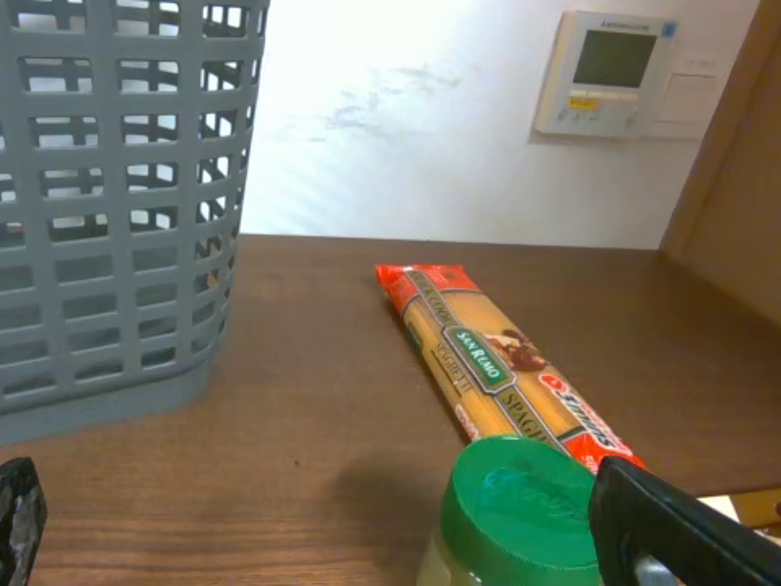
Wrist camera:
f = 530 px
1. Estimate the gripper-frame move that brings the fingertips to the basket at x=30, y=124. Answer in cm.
12.4 to the left; 4.3 up; 15.8 forward
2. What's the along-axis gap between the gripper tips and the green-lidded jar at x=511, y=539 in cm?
6.6
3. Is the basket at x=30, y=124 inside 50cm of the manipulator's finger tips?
yes
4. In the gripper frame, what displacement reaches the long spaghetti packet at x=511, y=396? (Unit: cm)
12.5 to the right; 13.6 down; 21.8 forward
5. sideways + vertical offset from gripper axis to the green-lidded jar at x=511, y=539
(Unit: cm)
7.0 to the right; 9.1 down
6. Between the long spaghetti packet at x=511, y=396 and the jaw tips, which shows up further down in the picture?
the jaw tips
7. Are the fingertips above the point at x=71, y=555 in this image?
yes
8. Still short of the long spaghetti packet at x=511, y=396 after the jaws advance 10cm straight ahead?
yes
